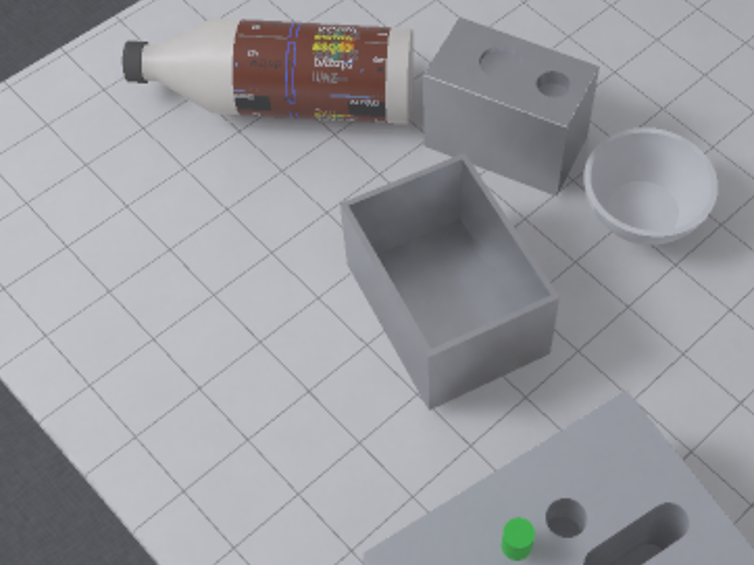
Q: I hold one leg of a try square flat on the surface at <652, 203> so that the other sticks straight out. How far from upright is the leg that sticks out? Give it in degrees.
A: 0 degrees
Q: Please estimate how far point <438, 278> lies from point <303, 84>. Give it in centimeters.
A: 17 centimetres
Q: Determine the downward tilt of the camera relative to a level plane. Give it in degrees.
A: 58 degrees
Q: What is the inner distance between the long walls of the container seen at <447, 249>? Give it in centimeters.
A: 8 centimetres
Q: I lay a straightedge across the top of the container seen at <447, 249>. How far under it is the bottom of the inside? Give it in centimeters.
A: 7 centimetres
